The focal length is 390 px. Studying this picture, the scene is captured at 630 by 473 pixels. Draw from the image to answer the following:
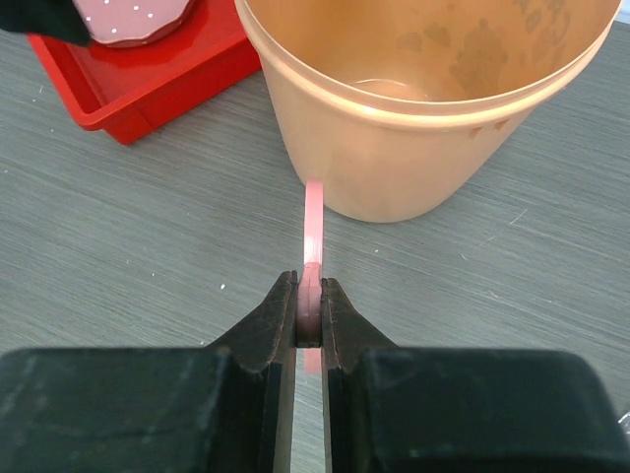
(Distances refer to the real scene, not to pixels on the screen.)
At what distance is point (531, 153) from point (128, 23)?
538 millimetres

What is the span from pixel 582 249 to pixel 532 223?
0.059 meters

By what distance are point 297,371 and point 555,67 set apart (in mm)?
341

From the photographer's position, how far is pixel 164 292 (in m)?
0.419

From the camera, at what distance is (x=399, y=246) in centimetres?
42.5

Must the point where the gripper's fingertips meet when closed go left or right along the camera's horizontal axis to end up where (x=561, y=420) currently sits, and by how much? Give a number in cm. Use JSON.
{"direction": "right", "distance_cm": 2.3}

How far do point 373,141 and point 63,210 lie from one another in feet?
1.300

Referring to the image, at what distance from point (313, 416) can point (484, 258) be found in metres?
0.245

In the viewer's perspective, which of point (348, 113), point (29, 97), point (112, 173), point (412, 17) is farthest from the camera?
point (29, 97)

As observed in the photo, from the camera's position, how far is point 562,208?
0.432m

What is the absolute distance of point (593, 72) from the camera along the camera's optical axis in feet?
1.573

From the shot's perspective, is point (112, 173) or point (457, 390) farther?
point (112, 173)

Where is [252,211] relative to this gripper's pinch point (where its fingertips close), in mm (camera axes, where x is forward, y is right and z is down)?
(293, -71, -46)

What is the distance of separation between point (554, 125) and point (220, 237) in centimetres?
41.8

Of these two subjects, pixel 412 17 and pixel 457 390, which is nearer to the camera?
pixel 457 390

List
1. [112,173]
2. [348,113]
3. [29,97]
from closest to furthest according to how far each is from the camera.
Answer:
[348,113] → [112,173] → [29,97]

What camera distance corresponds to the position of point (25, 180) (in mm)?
462

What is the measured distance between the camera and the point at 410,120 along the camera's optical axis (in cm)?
20.5

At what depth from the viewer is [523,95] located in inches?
7.96

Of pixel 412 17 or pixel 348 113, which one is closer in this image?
pixel 348 113

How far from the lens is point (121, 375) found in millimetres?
33

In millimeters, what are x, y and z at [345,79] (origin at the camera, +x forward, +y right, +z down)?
(472, 35, -192)

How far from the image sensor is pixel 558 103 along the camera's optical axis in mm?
468

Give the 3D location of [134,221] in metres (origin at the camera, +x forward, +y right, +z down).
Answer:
(0.443, -0.211, -0.017)

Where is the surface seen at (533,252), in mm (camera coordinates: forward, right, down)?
(419, 237, 18)

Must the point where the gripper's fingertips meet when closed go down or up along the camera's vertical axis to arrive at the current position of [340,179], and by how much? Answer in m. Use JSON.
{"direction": "up", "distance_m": 0.065}

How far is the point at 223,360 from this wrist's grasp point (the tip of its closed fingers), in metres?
0.109
